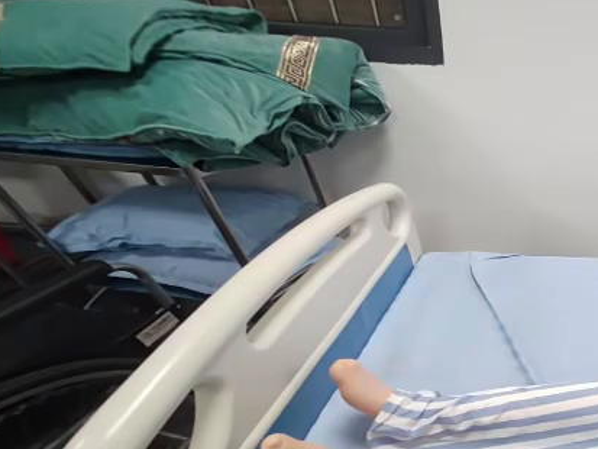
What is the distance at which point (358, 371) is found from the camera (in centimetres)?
55.0

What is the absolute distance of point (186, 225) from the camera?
155.6 cm

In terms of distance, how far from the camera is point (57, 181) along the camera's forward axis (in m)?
2.110

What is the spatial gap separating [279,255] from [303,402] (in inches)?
9.99

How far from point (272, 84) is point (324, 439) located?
905 millimetres

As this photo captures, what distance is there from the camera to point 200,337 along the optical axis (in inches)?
20.23

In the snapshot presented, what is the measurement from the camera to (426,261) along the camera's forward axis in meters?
1.104

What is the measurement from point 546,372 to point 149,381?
493 mm

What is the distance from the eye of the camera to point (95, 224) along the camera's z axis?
1.717m

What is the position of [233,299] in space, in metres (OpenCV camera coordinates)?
(-0.065, 0.102, 0.558)

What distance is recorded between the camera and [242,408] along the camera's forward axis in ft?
1.795

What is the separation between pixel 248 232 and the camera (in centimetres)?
152.5

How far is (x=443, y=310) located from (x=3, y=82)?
997 mm

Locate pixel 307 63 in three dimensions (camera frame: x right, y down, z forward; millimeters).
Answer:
(39, -445, 1224)

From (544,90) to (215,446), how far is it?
4.077 ft

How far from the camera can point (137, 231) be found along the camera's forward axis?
1649mm

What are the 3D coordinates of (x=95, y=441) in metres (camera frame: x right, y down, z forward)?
(-0.148, 0.220, 0.435)
